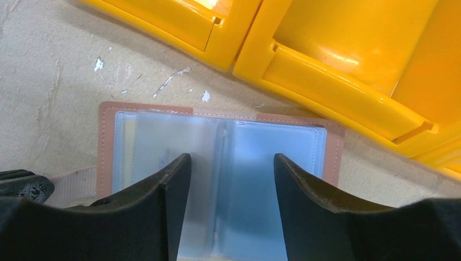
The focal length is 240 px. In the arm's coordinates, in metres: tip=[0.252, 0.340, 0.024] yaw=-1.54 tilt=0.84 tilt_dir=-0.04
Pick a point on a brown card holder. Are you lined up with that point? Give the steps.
Brown card holder: at (220, 114)
Going straight down, the gripper lands at: (231, 155)
Gap right in the image ~ -0.007 m
Gap up in the image ~ 0.028 m
Image right, in the arm's axes = (cos(yaw), sin(yaw)) = (cos(-1.54), sin(-1.54)) = (0.031, -1.000)
Image up, in the arm's axes = (-sin(yaw), cos(yaw)) = (1.000, 0.031)
Move = gap right * image right + gap up * image up = -0.007 * (0.031, -1.000) + 0.028 * (1.000, 0.031) = (0.028, 0.008) m
New position = tip + move = (0.252, 0.340) + (0.028, 0.008) = (0.280, 0.348) m
Distance to move = sqrt(0.028**2 + 0.008**2) = 0.029 m
Lined up (within 0.02 m)? 0.029 >= 0.02, so no
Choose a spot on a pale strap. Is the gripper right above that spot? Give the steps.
Pale strap: at (70, 185)
Going straight down, the gripper lands at: (231, 155)
Gap right in the image ~ -0.108 m
Gap up in the image ~ -0.020 m
Image right, in the arm's axes = (cos(yaw), sin(yaw)) = (cos(-1.54), sin(-1.54)) = (0.031, -1.000)
Image up, in the arm's axes = (-sin(yaw), cos(yaw)) = (1.000, 0.031)
Move = gap right * image right + gap up * image up = -0.108 * (0.031, -1.000) + (-0.020) * (1.000, 0.031) = (-0.023, 0.107) m
New position = tip + move = (0.252, 0.340) + (-0.023, 0.107) = (0.229, 0.447) m
Distance to move = sqrt((-0.023)**2 + 0.107**2) = 0.109 m
Lined up (within 0.02 m)? 0.109 >= 0.02, so no
